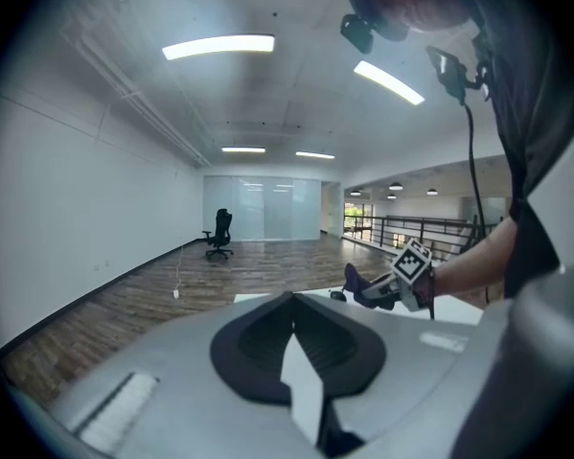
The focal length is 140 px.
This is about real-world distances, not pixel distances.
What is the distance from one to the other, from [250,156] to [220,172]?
1071 mm

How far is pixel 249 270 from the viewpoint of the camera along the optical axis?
2427mm

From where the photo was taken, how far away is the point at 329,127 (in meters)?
3.40

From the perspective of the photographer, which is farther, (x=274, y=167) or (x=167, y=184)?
(x=274, y=167)

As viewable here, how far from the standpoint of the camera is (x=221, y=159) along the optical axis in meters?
4.12

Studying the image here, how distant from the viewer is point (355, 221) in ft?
15.13

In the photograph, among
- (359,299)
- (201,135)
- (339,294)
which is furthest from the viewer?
(201,135)

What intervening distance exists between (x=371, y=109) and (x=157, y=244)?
5460 millimetres

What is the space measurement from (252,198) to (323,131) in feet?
9.70

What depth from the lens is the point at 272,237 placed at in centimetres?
468.7

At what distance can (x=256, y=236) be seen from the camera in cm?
458.8

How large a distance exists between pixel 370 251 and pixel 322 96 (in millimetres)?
3864

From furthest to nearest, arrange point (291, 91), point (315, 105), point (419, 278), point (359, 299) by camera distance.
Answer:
point (315, 105) → point (291, 91) → point (359, 299) → point (419, 278)

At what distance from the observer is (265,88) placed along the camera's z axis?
81.78 inches

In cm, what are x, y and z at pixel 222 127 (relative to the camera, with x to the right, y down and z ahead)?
(-178.8, -279.3, 329.0)

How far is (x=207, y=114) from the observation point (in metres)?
2.64

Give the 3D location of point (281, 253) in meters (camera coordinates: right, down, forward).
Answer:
(-0.138, 0.576, 3.446)

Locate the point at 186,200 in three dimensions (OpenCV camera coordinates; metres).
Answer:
(-2.752, -0.763, 3.457)

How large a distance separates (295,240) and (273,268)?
7.219ft

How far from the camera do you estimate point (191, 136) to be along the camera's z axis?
290.6 cm

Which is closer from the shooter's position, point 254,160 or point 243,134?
point 243,134

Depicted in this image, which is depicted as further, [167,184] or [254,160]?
[254,160]

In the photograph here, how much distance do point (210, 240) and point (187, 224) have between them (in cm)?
141.2
